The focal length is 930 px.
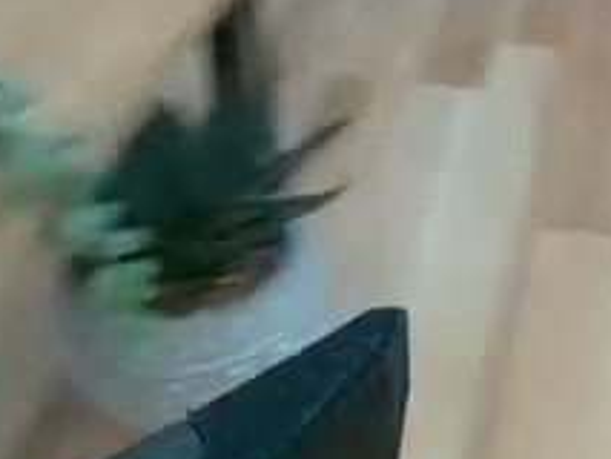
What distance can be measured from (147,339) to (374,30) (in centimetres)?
31.5

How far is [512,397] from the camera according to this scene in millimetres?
376

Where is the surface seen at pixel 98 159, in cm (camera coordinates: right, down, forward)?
(-5.2, -1.9, 26.5)

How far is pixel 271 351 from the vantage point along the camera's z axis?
353 mm

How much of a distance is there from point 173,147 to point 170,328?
2.42 inches

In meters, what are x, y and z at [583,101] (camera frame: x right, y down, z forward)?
(0.160, -0.074, 0.518)

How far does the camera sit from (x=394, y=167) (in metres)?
0.491

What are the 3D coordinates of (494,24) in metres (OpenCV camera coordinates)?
(0.122, -0.132, 0.587)

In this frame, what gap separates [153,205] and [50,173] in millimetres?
83

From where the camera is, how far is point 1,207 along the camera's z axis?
9.72 inches

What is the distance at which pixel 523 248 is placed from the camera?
437mm

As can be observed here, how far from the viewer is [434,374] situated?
15.36 inches

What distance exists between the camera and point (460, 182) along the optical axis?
1.568 feet

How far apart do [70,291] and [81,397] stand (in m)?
0.070

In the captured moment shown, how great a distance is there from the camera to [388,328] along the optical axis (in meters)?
0.100

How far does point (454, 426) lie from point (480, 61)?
26.5 centimetres

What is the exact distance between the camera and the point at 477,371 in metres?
0.388
